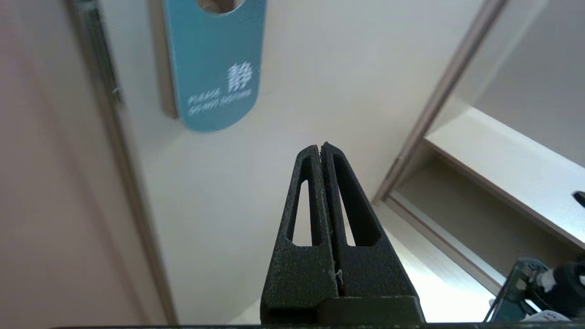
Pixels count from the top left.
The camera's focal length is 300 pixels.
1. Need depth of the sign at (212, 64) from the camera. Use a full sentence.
From where the picture was taken, the sign at (212, 64) is about 26 cm away.
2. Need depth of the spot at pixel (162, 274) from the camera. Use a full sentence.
From where the picture was taken, the spot at pixel (162, 274) is about 55 cm away.
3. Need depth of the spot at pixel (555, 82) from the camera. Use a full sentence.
From where the picture was taken, the spot at pixel (555, 82) is about 107 cm away.
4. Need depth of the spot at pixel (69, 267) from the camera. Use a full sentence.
From where the picture was taken, the spot at pixel (69, 267) is about 44 cm away.
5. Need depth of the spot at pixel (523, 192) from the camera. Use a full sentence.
From where the picture was taken, the spot at pixel (523, 192) is about 97 cm away.
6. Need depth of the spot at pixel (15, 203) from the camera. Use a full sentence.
From where the picture was taken, the spot at pixel (15, 203) is about 33 cm away.
